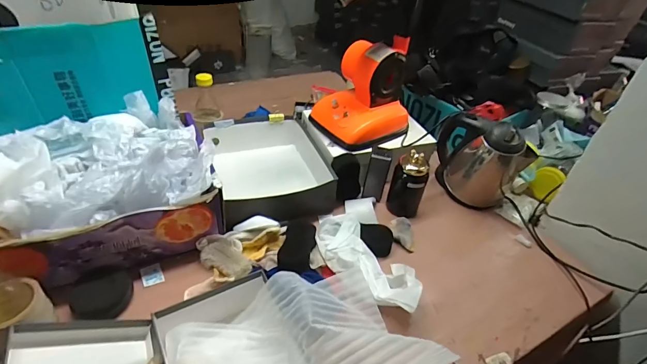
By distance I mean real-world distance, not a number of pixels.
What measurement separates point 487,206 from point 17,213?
0.960 m

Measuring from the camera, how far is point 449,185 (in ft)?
3.081

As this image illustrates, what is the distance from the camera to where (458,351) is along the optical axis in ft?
2.085

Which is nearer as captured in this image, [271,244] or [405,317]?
[405,317]

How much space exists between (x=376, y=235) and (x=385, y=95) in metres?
0.340

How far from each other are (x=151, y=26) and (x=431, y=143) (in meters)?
0.692

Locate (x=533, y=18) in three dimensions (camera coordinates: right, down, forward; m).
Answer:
(0.644, -0.501, 1.127)

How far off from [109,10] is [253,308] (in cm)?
59.6

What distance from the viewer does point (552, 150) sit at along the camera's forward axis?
3.308 feet

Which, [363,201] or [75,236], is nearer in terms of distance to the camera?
[75,236]

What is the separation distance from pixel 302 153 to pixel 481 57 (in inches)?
27.01

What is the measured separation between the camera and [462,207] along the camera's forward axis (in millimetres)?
930

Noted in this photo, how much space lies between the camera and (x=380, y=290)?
0.678 meters

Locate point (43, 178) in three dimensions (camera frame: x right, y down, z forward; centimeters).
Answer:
(-48.3, -0.6, 63.5)

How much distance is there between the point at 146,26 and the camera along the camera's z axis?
72.3 centimetres

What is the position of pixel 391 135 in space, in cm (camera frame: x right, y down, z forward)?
(17.2, -11.8, 93.1)

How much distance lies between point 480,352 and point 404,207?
0.337 m

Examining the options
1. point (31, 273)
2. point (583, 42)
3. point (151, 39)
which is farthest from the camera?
point (583, 42)

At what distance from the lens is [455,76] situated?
42.57 inches

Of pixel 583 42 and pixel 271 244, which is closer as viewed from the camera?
pixel 271 244

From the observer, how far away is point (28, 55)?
670mm

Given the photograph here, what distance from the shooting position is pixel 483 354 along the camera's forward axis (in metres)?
0.633

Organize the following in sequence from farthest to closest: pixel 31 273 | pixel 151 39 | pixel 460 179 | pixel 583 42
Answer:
pixel 583 42
pixel 460 179
pixel 151 39
pixel 31 273
